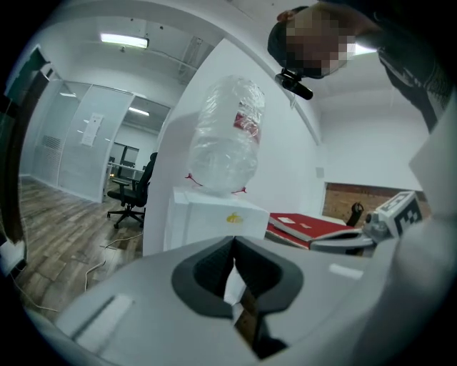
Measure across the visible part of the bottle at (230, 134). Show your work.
Physical size ≈ 20.8 cm
Endpoints: (195, 130), (260, 139)
Size in the image = √((260 − 195)² + (139 − 130)²) = 66 px
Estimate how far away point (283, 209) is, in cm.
101.4
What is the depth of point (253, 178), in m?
0.722
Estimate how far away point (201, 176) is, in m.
0.313
